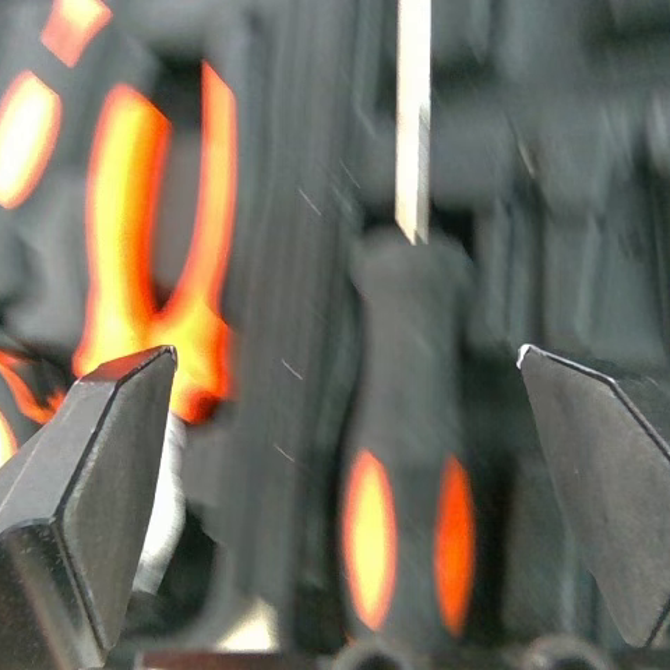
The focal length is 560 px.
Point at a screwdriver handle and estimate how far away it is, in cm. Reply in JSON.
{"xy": [406, 522], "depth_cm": 10.2}
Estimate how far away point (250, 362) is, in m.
0.123
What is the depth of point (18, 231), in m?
0.164
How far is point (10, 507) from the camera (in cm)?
6.0
